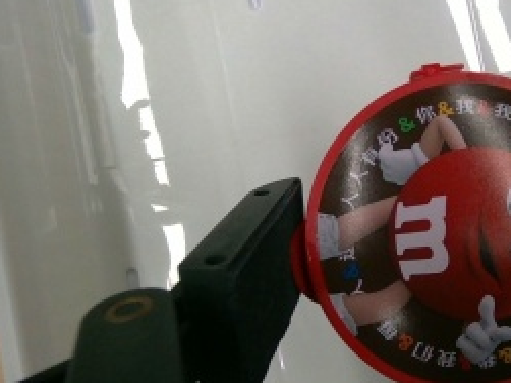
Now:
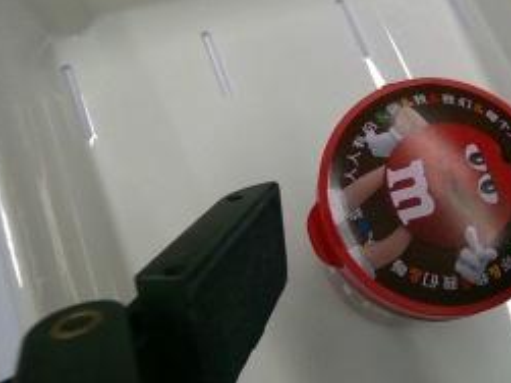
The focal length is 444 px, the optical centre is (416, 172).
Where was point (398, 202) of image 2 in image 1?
[402, 249]
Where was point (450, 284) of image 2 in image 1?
[446, 360]
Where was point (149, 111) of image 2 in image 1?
[160, 9]
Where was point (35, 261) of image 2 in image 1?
[11, 183]
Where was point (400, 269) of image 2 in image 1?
[387, 332]
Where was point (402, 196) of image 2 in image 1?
[409, 242]
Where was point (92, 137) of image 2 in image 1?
[93, 31]
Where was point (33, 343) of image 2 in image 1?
on the gripper
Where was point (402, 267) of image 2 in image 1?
[390, 330]
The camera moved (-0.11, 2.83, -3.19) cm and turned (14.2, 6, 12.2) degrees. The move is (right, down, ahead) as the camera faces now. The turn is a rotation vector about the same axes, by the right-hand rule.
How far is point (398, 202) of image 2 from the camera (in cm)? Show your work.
Match in image 1: (402, 249)
Lens distortion: small
With the camera's turn undone = (402, 249) rotated by (-14.2, -6, -12.2) degrees = (383, 377)
Shift in y = 377 - 202 = 175 px
Pixels from centre = 377 - 172 = 205 px
Depth = (focal length * move down - pixels from centre * move ahead) / shift = (444 * 2.83 - 205 * (-3.19)) / 175 = (1256.52 - (-653.95)) / 175 = 1910.47 / 175 = 10.9 cm
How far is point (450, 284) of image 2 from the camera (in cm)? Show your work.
Match in image 1: (446, 360)
Lens distortion: small
With the camera's turn undone = (446, 360) rotated by (-14.2, -6, -12.2) degrees = (458, 498)
Shift in y = 498 - 284 = 214 px
Pixels from centre = 498 - 172 = 326 px
Depth = (focal length * move down - pixels from centre * move ahead) / shift = (444 * 2.83 - 326 * (-3.19)) / 214 = (1256.52 - (-1039.94)) / 214 = 2296.46 / 214 = 10.7 cm
